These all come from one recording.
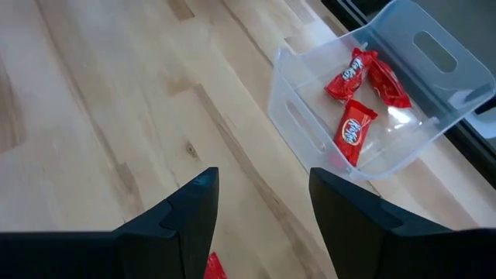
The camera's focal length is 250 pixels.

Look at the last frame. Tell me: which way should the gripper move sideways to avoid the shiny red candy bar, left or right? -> left
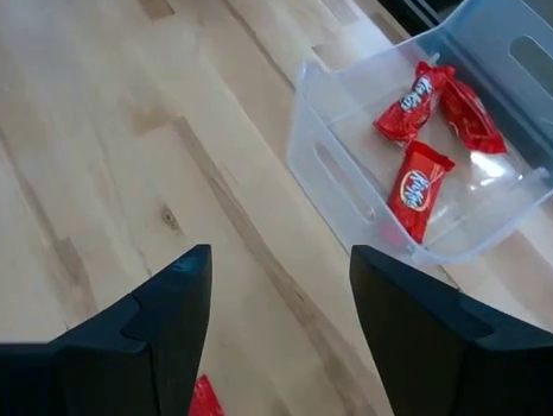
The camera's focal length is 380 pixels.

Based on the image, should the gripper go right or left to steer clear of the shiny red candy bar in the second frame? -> left
